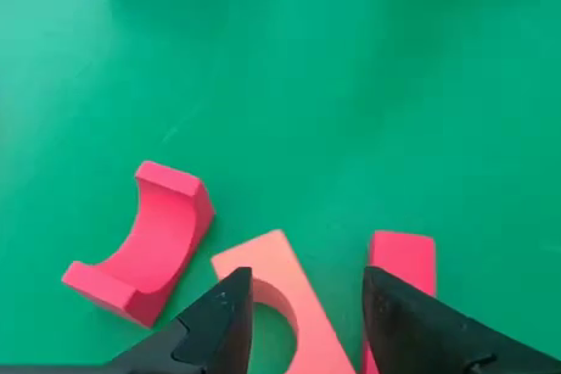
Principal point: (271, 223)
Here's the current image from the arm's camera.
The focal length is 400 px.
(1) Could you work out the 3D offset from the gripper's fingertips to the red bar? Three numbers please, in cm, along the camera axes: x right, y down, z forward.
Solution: [4.0, -0.3, 4.2]
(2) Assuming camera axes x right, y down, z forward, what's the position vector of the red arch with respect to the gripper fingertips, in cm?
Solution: [-6.7, -1.0, 6.2]
